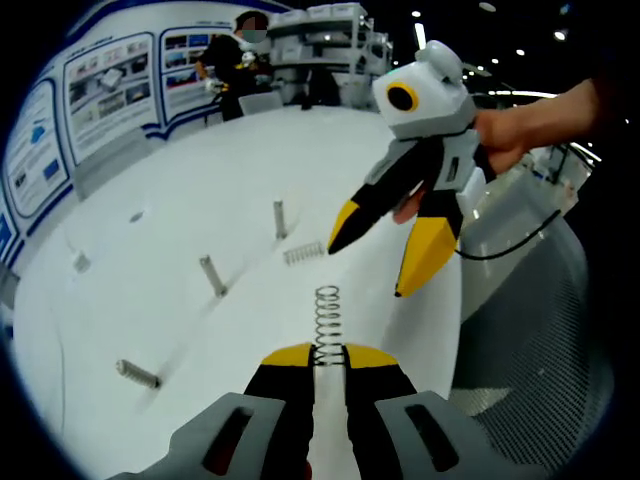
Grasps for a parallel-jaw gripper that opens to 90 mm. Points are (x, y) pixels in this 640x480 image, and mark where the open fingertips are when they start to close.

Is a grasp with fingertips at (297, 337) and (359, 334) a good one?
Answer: Yes

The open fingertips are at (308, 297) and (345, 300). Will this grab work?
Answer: Yes

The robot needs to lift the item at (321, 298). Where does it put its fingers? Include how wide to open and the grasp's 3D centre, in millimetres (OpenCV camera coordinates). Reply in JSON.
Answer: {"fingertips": [[308, 306], [346, 307]], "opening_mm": 41, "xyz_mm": [4, 67, 219]}

